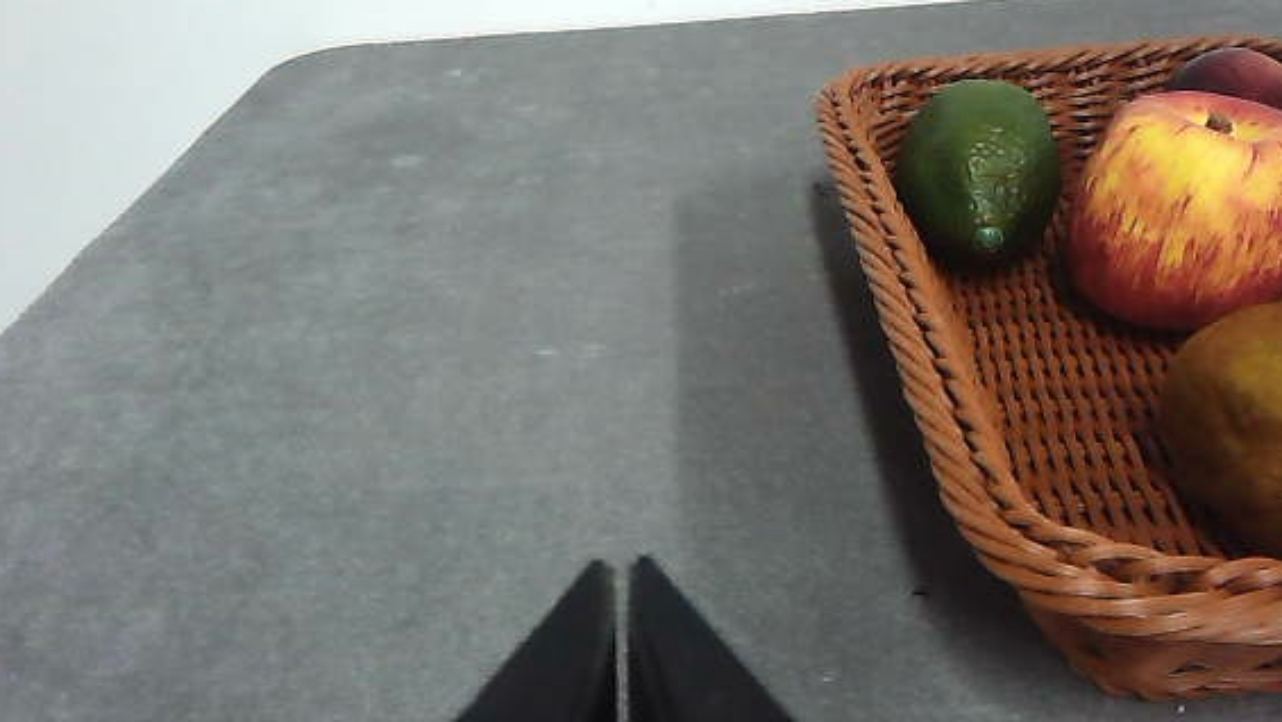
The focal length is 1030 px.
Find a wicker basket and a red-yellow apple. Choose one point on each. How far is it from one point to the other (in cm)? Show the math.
Wicker basket: at (1026, 387), depth ≈ 31.8 cm
Red-yellow apple: at (1199, 210), depth ≈ 29.5 cm
Difference across the image ≈ 6.5 cm
Depth difference = 31.8 - 29.5 = 2.3 cm
Straight-line distance = √(difference across the image² + depth difference²) = √(6.5² + 2.3²) = 6.9 cm
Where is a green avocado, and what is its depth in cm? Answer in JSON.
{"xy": [976, 175], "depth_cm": 34.7}
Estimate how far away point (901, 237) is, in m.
0.306
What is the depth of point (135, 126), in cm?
75.5
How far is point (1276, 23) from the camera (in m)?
0.608
